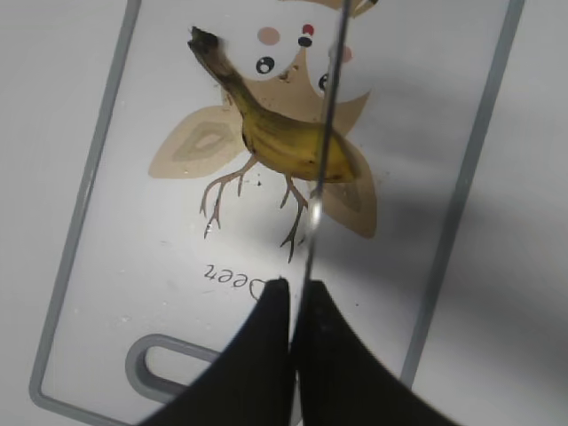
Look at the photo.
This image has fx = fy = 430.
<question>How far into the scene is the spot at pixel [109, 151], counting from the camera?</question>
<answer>10.5 inches</answer>
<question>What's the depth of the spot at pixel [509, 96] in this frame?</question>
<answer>9.8 inches</answer>
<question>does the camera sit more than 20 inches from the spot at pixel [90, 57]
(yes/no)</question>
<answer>no</answer>
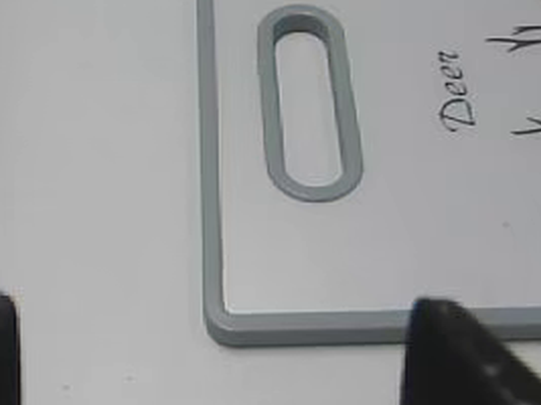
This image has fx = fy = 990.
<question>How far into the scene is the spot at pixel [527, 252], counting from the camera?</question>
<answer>15.8 inches</answer>
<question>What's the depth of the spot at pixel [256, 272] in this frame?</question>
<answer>15.5 inches</answer>
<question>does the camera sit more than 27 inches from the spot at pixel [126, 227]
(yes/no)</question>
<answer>no</answer>
